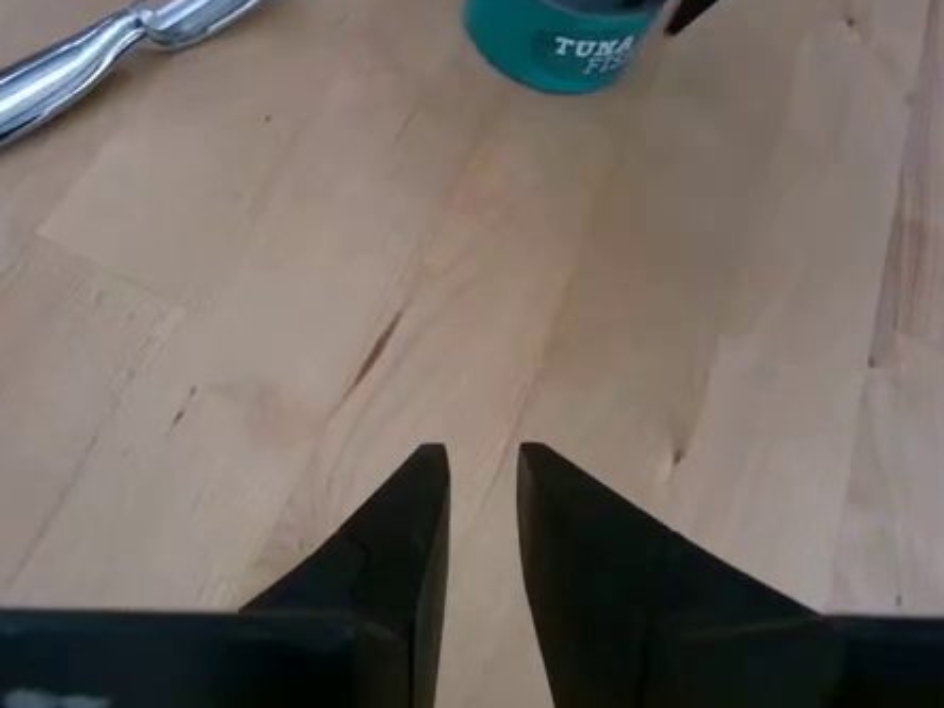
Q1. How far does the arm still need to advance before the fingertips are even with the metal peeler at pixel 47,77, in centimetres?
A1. 11.2 centimetres

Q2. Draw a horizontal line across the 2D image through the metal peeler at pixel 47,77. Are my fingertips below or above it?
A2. below

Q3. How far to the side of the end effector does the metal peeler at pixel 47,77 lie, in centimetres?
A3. left 11.5 centimetres

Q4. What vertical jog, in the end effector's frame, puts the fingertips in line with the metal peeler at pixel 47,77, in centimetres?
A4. up 6.2 centimetres

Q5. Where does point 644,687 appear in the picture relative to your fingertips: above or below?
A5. below

